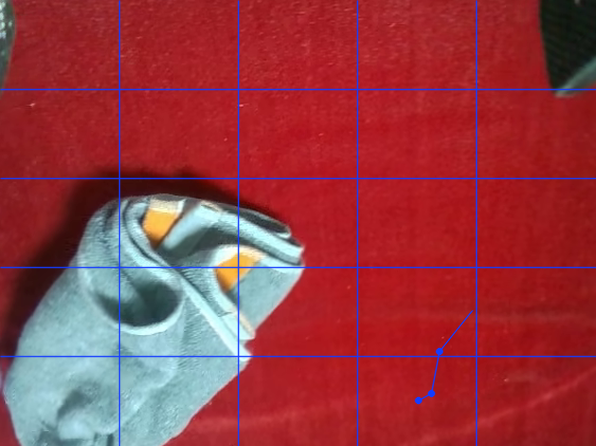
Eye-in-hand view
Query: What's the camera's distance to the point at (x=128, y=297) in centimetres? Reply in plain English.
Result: From the viewpoint of this photo, the point at (x=128, y=297) is 35.1 centimeters away.
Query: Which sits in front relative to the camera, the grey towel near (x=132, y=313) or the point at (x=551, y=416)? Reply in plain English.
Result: Comparing the grey towel near (x=132, y=313) and the point at (x=551, y=416), the smaller distance from the camera belongs to the grey towel near (x=132, y=313).
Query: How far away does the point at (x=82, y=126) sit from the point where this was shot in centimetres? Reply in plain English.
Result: Along the camera's viewing axis, the point at (x=82, y=126) is 37.5 centimeters out.
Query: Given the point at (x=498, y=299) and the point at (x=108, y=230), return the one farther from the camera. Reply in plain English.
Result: Measured from the camera, the farther of the point at (x=498, y=299) and the point at (x=108, y=230) is the point at (x=498, y=299).
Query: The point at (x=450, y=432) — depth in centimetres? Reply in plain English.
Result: The z-distance from the camera to the point at (x=450, y=432) is 50.1 centimeters.
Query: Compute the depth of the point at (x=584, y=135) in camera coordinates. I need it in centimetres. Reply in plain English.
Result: From where the picture was taken, the point at (x=584, y=135) is about 38.5 centimeters away.
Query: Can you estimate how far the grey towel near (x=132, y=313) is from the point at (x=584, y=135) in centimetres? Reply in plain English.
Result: distance from the point at (x=584, y=135) to the grey towel near (x=132, y=313) is roughly 28.1 centimeters
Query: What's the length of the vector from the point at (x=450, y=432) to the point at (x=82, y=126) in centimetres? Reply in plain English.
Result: A string stretched from the point at (x=450, y=432) to the point at (x=82, y=126) would measure 35.0 centimeters.
